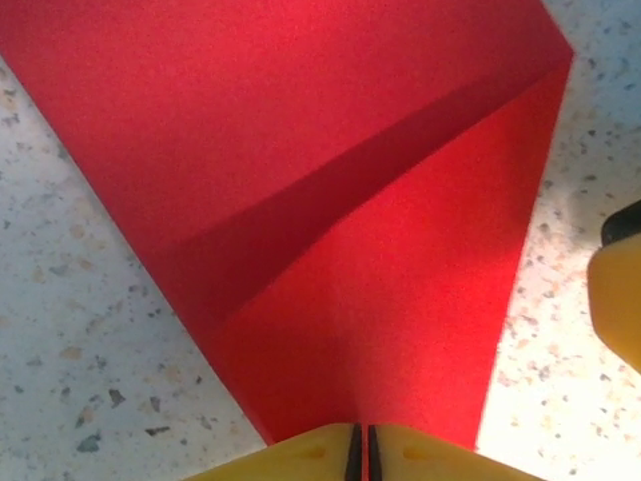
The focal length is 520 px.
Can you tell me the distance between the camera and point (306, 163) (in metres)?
0.104

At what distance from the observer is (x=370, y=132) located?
10.6cm

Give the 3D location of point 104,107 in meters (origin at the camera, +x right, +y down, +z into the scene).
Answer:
(-0.038, -0.024, 0.096)

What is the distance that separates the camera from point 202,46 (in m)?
0.099

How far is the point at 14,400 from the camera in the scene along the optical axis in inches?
3.78

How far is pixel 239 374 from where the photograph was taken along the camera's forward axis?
4.05 inches

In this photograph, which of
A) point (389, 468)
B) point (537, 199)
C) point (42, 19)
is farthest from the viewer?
point (537, 199)

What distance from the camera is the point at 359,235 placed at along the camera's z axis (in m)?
0.106

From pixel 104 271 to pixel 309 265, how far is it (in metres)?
0.038

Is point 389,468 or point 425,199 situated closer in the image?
point 389,468

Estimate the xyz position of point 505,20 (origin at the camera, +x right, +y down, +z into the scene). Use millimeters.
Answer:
(40, -47, 111)

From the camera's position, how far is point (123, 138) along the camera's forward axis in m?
0.097

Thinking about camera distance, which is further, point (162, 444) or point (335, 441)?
point (162, 444)

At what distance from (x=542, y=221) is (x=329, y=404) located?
6.3cm

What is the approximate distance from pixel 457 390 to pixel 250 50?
0.271 feet

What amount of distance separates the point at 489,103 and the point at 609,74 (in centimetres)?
3.3

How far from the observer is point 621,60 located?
11.8 centimetres

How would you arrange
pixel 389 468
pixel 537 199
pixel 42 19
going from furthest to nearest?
pixel 537 199 > pixel 42 19 > pixel 389 468

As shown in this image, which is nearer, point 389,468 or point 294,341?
point 389,468

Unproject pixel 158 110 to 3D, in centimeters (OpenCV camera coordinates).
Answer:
(-2.9, -2.4, 9.8)

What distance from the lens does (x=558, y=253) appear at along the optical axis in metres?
0.117

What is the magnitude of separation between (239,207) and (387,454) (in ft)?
0.173

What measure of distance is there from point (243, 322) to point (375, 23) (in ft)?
0.214
